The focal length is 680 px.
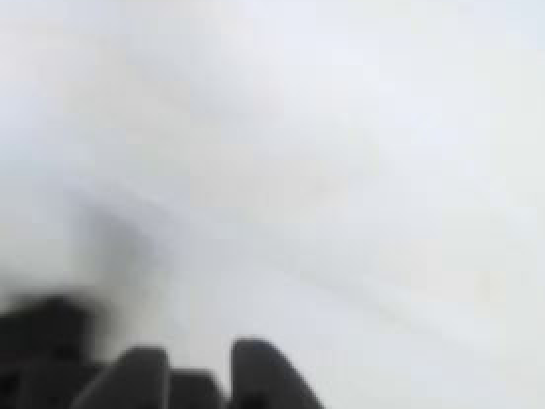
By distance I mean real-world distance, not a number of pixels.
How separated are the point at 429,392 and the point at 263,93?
99mm

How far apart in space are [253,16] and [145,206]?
0.187 feet

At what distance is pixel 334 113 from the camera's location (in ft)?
0.622

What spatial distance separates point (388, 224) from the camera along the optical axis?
0.662 feet

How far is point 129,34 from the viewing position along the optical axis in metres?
0.169

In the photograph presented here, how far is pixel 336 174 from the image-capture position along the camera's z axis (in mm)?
194

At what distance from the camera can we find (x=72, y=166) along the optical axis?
0.173m

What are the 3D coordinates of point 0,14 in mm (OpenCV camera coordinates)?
(-66, -47, 159)

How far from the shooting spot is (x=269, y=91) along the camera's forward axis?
0.601 feet

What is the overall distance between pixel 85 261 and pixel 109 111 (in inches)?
1.63

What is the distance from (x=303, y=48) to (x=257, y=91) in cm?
1.6

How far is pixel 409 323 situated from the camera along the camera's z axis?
0.211 m

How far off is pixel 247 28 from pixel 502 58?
6.9 cm

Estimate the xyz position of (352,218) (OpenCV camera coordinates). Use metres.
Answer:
(0.021, 0.004, 0.199)

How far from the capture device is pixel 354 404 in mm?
212

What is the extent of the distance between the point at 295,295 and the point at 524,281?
0.065 meters

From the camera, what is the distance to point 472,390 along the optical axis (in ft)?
0.726

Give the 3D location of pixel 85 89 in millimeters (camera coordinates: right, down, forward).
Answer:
(-47, -29, 169)
